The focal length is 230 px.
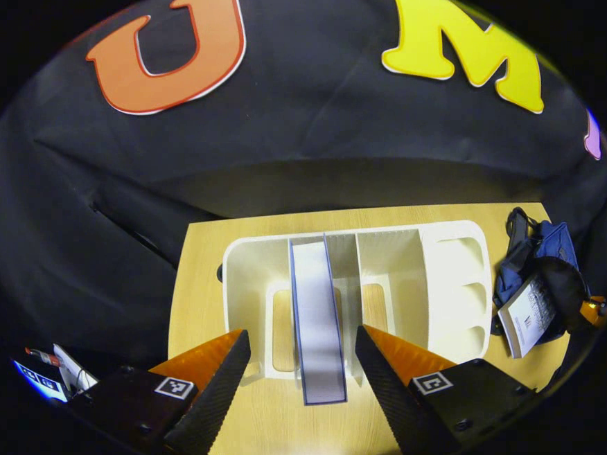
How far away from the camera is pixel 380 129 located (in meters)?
0.280

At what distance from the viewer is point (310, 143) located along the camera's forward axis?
0.304m

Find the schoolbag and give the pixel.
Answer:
(545,246)

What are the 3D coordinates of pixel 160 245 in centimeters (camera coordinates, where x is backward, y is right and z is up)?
(-54.8, -42.3, -5.4)

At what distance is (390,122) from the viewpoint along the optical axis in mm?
266

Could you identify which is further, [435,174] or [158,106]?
[435,174]

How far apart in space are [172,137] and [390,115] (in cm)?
32.3

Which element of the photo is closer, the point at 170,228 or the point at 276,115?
the point at 276,115

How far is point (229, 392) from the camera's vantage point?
3.14 inches

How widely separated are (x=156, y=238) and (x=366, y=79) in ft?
2.051

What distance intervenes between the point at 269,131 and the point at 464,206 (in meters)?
0.483

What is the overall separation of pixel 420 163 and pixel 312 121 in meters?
0.199

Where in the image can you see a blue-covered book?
[317, 319]

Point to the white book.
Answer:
(528, 316)

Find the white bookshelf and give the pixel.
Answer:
(452, 264)

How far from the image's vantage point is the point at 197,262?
1.571 feet

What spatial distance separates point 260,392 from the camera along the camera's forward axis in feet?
0.995

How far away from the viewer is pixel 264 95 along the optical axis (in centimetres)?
23.1

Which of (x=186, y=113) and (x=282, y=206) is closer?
(x=186, y=113)

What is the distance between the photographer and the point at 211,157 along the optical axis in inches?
12.43

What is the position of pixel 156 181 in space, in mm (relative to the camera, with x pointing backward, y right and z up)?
(-344, -279, 105)
